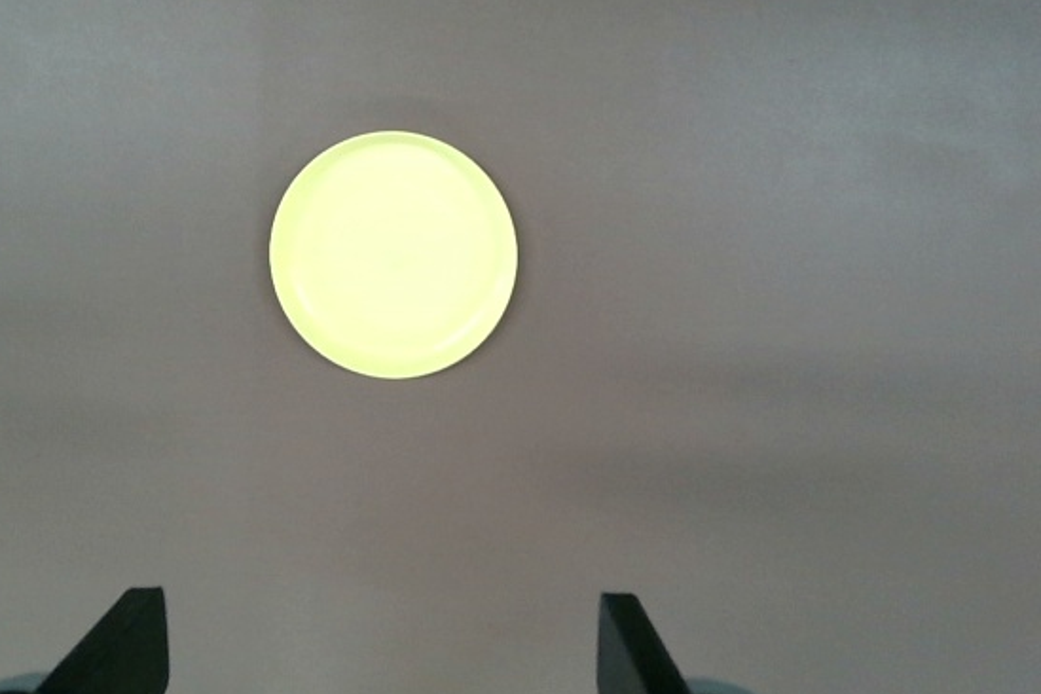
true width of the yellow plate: 18.4 cm
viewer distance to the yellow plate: 56.0 cm
